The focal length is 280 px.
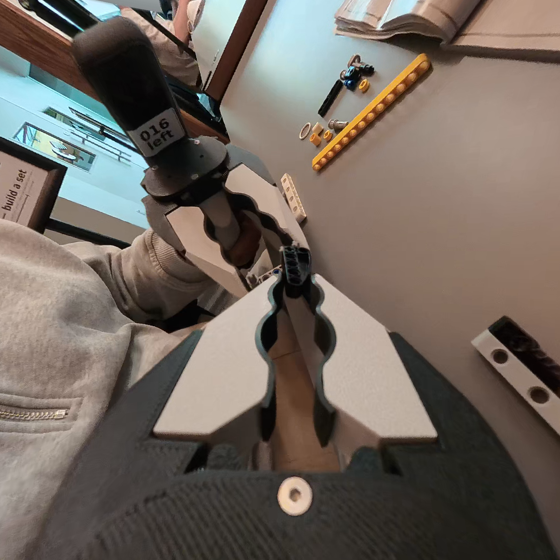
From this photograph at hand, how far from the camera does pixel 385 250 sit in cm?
16.7

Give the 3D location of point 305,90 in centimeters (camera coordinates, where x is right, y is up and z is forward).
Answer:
(3.0, 20.4, 32.4)

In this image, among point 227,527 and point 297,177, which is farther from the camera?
point 297,177

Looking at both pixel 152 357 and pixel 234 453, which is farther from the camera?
pixel 152 357

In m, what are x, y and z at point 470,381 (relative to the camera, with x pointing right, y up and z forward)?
(0.079, -0.042, 0.109)

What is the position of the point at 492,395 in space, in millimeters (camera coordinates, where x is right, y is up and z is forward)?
(83, -45, 102)

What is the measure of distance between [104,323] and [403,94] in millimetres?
318

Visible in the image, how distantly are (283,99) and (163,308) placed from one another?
0.311 meters

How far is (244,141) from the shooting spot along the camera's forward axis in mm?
449

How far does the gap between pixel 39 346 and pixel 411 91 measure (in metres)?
0.326

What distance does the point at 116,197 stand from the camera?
401.2 centimetres

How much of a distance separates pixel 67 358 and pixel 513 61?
0.340 m

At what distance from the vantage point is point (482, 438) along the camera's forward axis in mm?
58

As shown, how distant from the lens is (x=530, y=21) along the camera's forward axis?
135 millimetres

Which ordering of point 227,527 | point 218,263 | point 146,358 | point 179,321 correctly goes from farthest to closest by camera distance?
point 179,321 > point 146,358 > point 218,263 > point 227,527

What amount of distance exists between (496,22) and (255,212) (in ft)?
0.551

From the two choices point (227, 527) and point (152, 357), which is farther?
point (152, 357)

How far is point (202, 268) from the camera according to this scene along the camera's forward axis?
0.198 metres

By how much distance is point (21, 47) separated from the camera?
1422 mm

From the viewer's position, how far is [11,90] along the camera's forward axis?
4.312 meters

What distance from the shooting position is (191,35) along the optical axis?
4.876ft

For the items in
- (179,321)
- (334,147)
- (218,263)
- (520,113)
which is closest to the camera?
(520,113)

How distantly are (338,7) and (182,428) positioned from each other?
1.368ft
